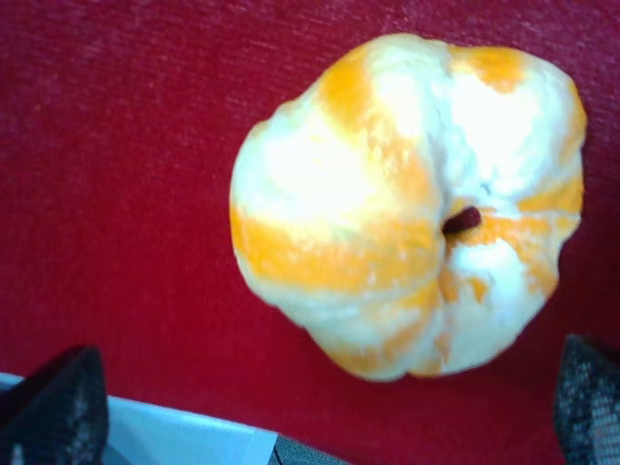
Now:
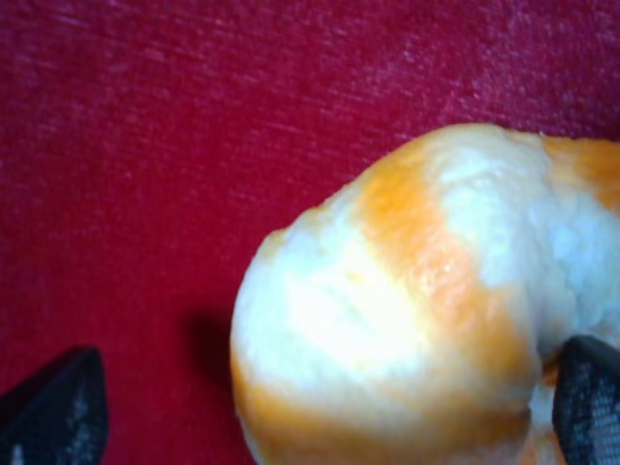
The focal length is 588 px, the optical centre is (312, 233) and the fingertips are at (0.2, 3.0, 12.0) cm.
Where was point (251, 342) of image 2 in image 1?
[245, 189]
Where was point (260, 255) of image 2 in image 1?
[249, 136]
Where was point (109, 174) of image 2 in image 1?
[136, 85]
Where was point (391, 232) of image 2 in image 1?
[340, 105]
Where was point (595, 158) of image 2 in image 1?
[482, 54]
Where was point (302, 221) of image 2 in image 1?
[280, 109]
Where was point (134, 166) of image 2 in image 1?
[155, 77]
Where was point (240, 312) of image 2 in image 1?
[236, 172]
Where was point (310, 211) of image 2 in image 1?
[286, 103]
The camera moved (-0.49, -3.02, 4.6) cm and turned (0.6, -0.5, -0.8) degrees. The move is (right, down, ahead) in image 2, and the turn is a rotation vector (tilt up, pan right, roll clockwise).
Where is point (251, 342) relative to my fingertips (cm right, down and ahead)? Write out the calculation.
In image 1: (245, 189)
Lens distortion: small
With the camera's turn undone = (245, 189) rotated by (-0.6, 0.5, 0.8) degrees = (251, 194)
Shift in y = 194 − 342 = -148 px
Pixels from centre = 194 − 233 = -39 px
Depth = (focal length × move down − pixels from centre × move ahead) / shift = (588 × (-3.02) − (-39) × 4.6) / (-148) = (-1775.76 − (-179.4)) / (-148) = -1596.36 / (-148) = 10.8 cm
Right of the camera = (x − centre x) × depth / focal length = (251 − 312) × 10.8 / 588 = -1.1 cm
Down from the camera = (y − centre y) × depth / focal length = (342 − 233) × 10.8 / 588 = 2.0 cm
From the fingertips = (right, down, depth) − fingertips = (-1.1, 2.0, 10.8) − (0.2, 3.0, 12.0) = (-1.3, -1.0, -1.2) cm
Is that point where the fingertips would close? maybe
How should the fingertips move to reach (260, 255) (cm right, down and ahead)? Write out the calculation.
In image 1: (249, 136)
Lens distortion: small
With the camera's turn undone = (249, 136) rotated by (-0.6, 0.5, 0.8) degrees = (256, 142)
Shift in y = 142 − 255 = -113 px
Pixels from centre = 142 − 233 = -91 px
Depth = (focal length × move down − pixels from centre × move ahead) / shift = (588 × (-3.02) − (-91) × 4.6) / (-113) = (-1775.76 − (-418.6)) / (-113) = -1357.16 / (-113) = 12.0 cm
Right of the camera = (x − centre x) × depth / focal length = (260 − 312) × 12.0 / 588 = -1.1 cm
Down from the camera = (y − centre y) × depth / focal length = (255 − 233) × 12.0 / 588 = 0.4 cm
From the fingertips = (right, down, depth) − fingertips = (-1.1, 0.4, 12.0) − (0.2, 3.0, 12.0) = (-1.3, -2.6, 0.0) cm
Is that point where the fingertips would close? no
